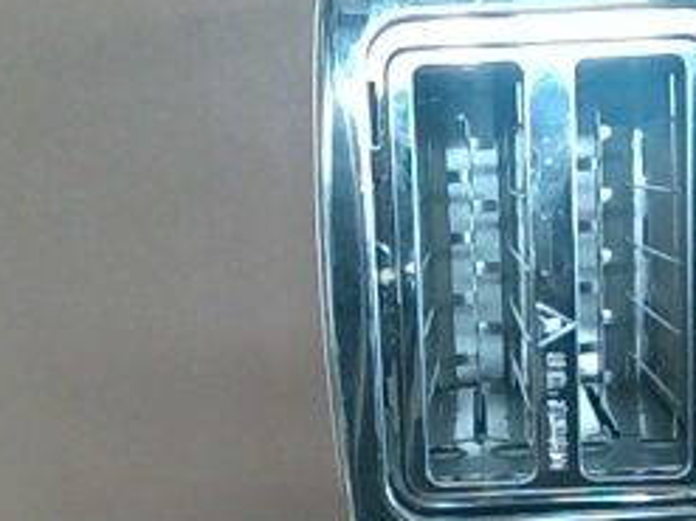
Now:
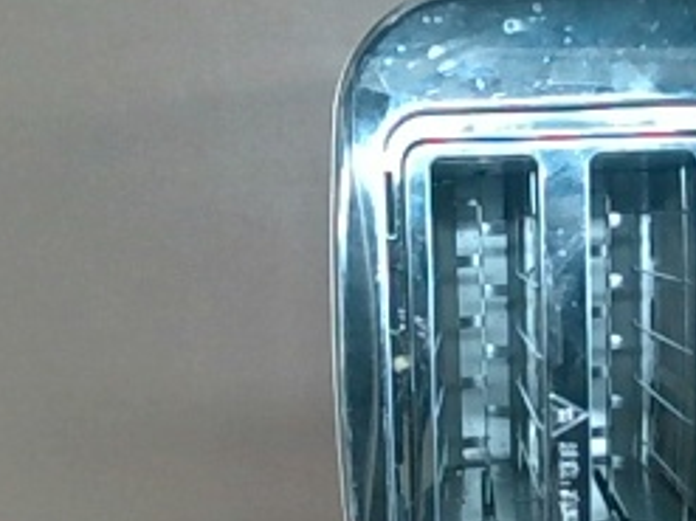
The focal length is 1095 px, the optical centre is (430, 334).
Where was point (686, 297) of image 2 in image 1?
[675, 207]
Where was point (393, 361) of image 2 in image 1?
[378, 273]
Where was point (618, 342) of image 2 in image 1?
[609, 257]
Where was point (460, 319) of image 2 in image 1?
[451, 236]
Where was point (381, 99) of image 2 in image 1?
[363, 7]
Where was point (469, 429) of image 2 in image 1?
[460, 347]
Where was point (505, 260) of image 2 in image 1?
[496, 177]
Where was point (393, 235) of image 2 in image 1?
[376, 145]
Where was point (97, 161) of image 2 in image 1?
[82, 85]
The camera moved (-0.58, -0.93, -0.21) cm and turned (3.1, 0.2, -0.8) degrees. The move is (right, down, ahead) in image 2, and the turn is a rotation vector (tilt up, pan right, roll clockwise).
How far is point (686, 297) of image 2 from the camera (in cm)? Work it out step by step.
Same point in image 1: (675, 207)
Lens distortion: small
With the camera's turn undone = (675, 207) rotated by (-3.1, -0.2, 0.8) degrees = (671, 270)
Parallax in y = 270 - 297 = -27 px
Pixels from centre = 270 - 334 = -64 px
Depth = (focal length * move down - pixels from centre * move ahead) / parallax = (1095 * (-0.93) - (-64) * (-0.21)) / (-27) = (-1018.35 - 13.44) / (-27) = -1031.79 / (-27) = 38.2 cm
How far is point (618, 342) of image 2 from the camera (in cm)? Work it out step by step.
Same point in image 1: (609, 257)
Lens distortion: small
With the camera's turn undone = (609, 257) rotated by (-3.1, -0.2, 0.8) degrees = (605, 319)
Parallax in y = 319 - 342 = -23 px
Pixels from centre = 319 - 334 = -15 px
Depth = (focal length * move down - pixels from centre * move ahead) / parallax = (1095 * (-0.93) - (-15) * (-0.21)) / (-23) = (-1018.35 - 3.15) / (-23) = -1021.5 / (-23) = 44.4 cm
